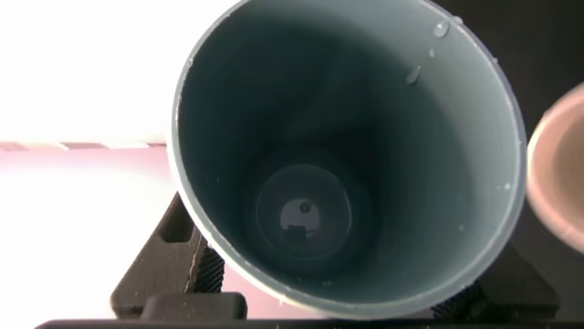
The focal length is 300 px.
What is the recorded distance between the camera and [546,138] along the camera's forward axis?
0.149 m

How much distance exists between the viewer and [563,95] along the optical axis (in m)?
0.217

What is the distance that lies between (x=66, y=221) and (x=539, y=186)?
1.892 feet

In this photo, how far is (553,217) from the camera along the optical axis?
0.149 metres

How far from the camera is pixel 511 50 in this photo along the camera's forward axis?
24.4 centimetres

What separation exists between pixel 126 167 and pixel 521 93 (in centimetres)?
54.4

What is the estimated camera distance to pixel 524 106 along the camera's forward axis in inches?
9.39

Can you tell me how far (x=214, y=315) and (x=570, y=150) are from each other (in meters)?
0.186

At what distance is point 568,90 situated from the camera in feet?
0.702

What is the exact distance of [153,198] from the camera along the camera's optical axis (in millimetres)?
495

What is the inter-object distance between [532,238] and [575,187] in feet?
0.365

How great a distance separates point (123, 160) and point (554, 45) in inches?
22.45

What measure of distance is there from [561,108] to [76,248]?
57.3 cm

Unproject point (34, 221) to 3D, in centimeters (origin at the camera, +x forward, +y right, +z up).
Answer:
(45.5, -39.4, -9.1)

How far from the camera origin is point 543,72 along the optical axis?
0.226 m

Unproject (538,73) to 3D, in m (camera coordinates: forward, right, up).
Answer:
(0.229, 0.198, 0.070)

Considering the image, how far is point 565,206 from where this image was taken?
146 mm

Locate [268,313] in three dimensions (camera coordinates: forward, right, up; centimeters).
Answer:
(44.0, -2.6, -22.5)
